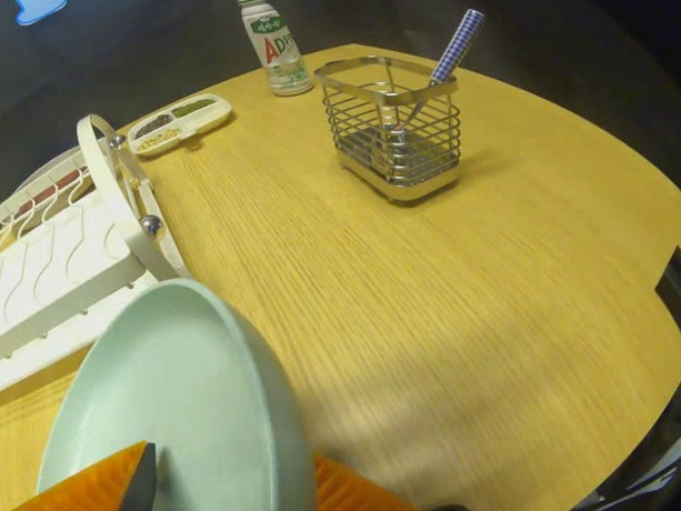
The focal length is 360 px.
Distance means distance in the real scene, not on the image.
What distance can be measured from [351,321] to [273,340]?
0.045 meters

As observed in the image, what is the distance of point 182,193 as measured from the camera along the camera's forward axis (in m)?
0.345

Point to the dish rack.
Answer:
(11, 311)

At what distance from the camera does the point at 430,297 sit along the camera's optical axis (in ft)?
0.662

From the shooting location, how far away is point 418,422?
14.8 centimetres

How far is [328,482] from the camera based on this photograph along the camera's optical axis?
0.093m

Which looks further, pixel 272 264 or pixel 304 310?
pixel 272 264

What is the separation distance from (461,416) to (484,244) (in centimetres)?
12.3

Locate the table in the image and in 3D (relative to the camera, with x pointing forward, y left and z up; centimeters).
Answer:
[489, 311], at (18.7, -8.4, -3.0)

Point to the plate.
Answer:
[200, 423]

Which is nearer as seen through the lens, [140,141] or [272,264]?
[272,264]

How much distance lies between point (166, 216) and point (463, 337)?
0.942 ft

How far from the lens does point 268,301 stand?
220 millimetres

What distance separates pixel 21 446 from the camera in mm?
145

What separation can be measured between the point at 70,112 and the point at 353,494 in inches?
32.09

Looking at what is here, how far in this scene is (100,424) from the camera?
0.139m

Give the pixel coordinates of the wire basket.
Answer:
[390,129]

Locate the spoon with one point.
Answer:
(454,50)

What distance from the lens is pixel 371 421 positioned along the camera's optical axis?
5.97 inches

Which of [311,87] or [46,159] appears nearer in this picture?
[311,87]

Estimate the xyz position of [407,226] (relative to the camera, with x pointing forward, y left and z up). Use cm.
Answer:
(25.0, -4.7, 2.4)

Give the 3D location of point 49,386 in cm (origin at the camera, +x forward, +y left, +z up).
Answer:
(18.2, 20.3, -10.6)
